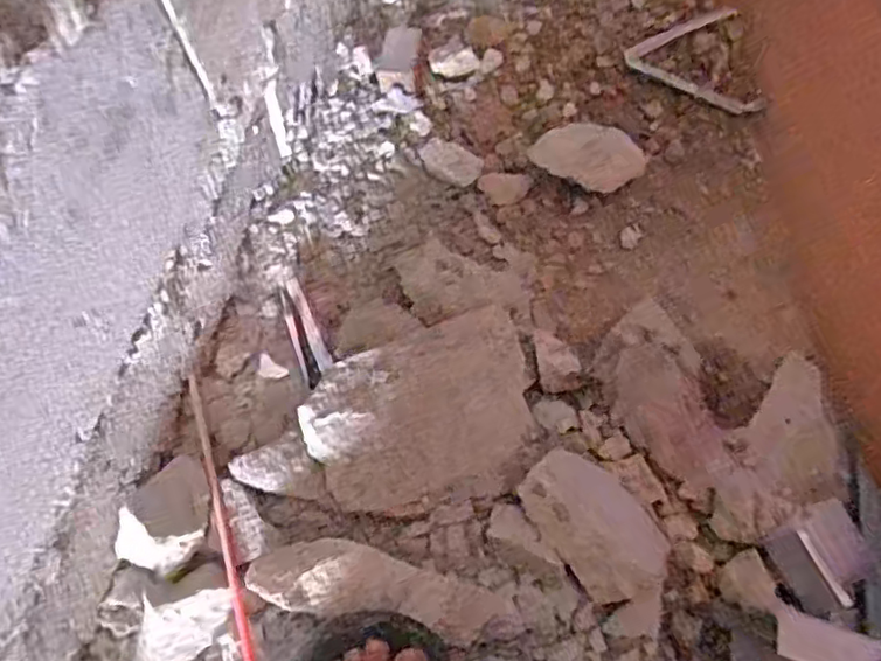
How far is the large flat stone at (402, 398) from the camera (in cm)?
59.9
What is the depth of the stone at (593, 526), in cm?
57.3
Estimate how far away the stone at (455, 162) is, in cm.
73.4
